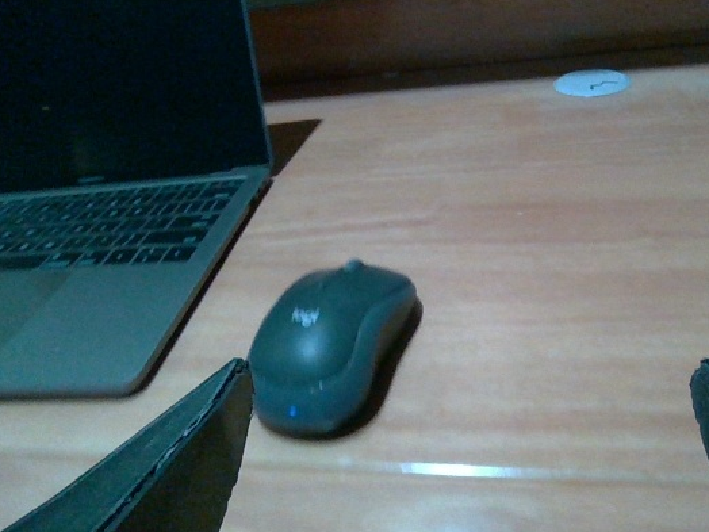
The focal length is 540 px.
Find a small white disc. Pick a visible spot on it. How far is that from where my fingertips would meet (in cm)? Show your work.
Where the fingertips would meet: at (466, 380), depth ≈ 10.0 cm
Small white disc: at (593, 84), depth ≈ 50.8 cm
Ahead = object depth - fingertip depth = 50.8 - 10.0 = 40.8 cm
Right of the fingertips ≈ 15.2 cm
Down from the fingertips ≈ -18.8 cm
Straight-line distance = √(ahead² + right² + down²) = √(40.8² + 15.2² + (-18.8)²) = 47.4 cm
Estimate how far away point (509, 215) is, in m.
0.349
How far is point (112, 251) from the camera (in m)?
0.355
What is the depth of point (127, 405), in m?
0.251
